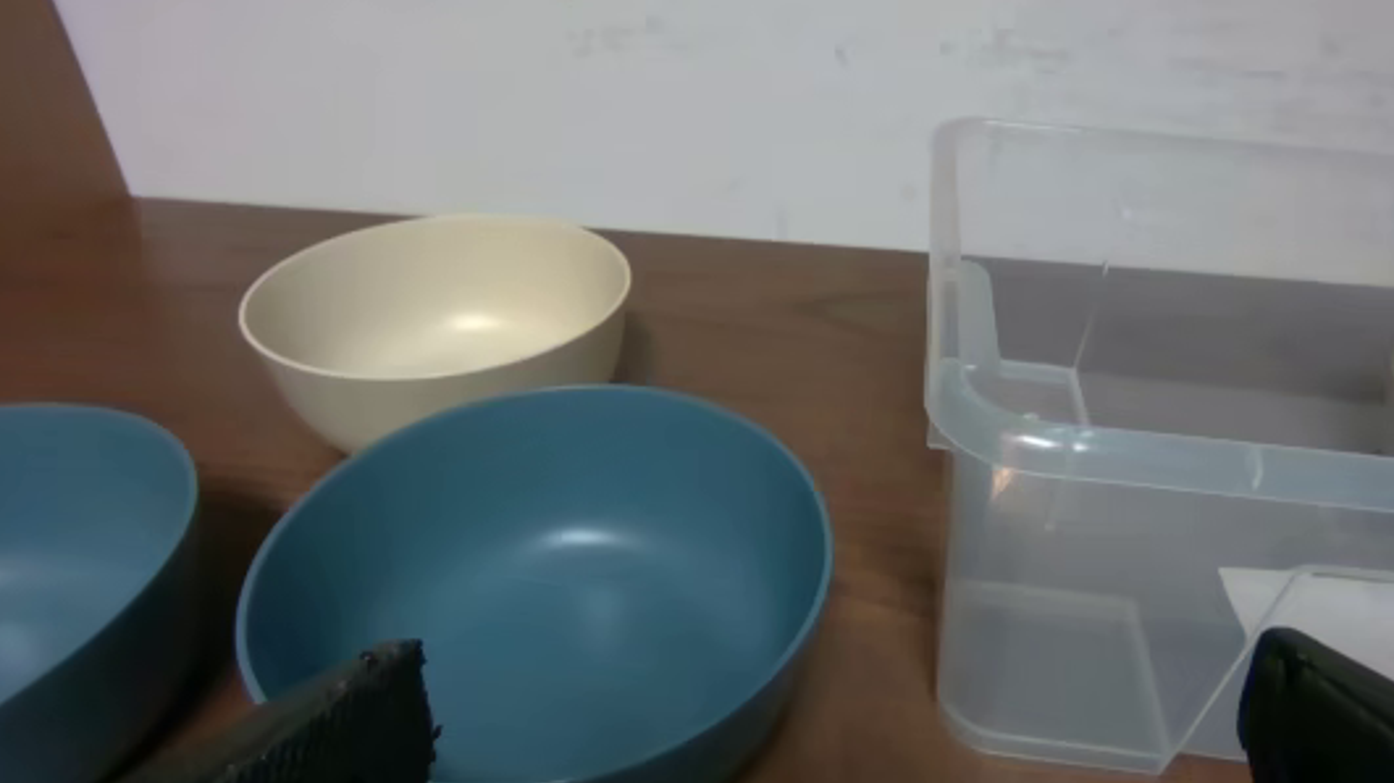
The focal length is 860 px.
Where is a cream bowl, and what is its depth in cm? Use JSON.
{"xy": [426, 313], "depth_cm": 46.4}
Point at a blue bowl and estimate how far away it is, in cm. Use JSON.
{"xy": [578, 532], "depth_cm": 33.7}
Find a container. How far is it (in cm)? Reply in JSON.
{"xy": [1185, 282], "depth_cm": 42.9}
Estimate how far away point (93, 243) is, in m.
0.578
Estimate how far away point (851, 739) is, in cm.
27.7
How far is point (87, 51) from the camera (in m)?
0.584
